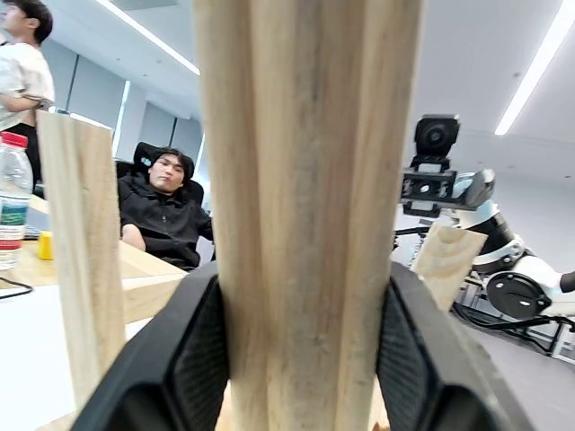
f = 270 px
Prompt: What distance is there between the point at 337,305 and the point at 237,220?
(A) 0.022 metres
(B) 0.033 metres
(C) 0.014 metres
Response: (B)

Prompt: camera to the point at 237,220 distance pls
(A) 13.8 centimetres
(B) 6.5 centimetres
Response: (B)

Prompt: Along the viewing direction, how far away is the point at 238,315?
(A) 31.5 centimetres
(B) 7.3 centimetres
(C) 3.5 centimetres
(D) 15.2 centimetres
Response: (B)

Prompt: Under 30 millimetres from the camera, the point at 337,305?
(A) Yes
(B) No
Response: (B)

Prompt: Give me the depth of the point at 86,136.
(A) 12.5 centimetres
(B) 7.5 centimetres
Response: (A)

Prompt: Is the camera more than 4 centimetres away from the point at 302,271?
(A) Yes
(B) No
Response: (A)

